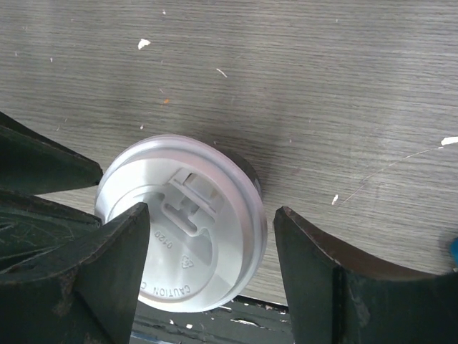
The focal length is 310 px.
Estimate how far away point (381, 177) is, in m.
0.217
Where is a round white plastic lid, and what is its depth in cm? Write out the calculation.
Position in the image: (172, 172)
Edges: (145, 140), (227, 301)
Span in pixels = √((227 - 145)² + (301 - 140)²) = 181 px
Physical span ≈ 8.6 cm
Distance = focal length × physical span / span in pixels = 310 × 8.6 / 181 = 14.7 cm
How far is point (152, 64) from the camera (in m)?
0.236
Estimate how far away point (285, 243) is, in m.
0.128
